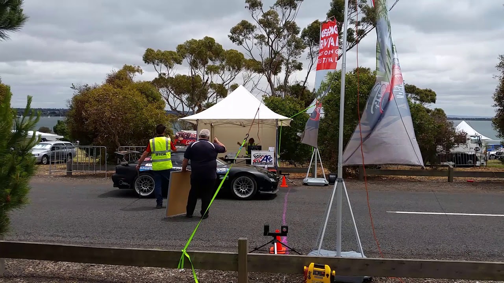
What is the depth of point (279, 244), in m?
4.930
